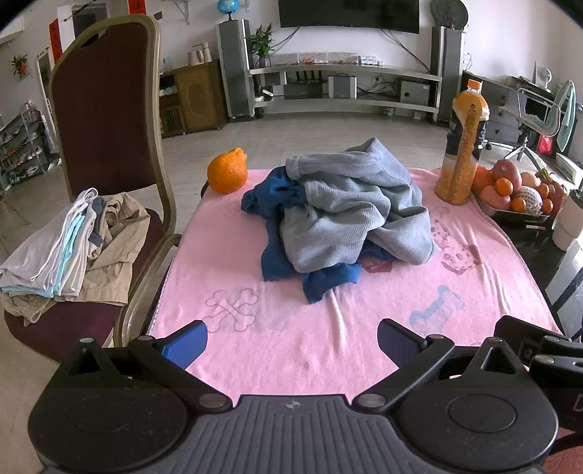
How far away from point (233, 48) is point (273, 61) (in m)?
0.363

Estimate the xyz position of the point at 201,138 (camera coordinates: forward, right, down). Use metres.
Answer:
(1.996, -0.773, -0.989)

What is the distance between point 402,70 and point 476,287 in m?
2.141

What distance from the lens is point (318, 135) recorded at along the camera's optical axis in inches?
71.51

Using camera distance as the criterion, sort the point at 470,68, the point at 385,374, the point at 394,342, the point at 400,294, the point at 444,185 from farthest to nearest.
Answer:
1. the point at 470,68
2. the point at 444,185
3. the point at 400,294
4. the point at 385,374
5. the point at 394,342

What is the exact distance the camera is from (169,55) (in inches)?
70.22

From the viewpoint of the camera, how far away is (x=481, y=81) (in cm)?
143.8

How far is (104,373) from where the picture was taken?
0.060 m

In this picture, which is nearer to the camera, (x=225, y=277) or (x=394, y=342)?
(x=394, y=342)

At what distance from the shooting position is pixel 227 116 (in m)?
2.143

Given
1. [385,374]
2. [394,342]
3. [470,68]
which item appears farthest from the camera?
[470,68]

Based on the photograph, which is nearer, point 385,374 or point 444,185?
point 385,374

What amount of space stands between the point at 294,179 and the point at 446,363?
1.304ft

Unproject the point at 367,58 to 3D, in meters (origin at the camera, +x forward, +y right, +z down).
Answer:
(1.767, 0.602, -1.662)

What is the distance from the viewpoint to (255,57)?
1.805 meters

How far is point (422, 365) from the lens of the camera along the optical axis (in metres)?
0.074

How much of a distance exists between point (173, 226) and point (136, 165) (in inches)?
6.47

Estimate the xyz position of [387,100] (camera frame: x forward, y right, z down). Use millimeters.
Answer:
(1912, 776, -1324)

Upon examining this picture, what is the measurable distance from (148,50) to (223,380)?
0.602 metres

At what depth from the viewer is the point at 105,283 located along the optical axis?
0.359 metres

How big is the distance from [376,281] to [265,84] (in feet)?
7.275

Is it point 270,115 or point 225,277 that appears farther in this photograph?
point 270,115

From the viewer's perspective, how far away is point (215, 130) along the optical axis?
2082 mm
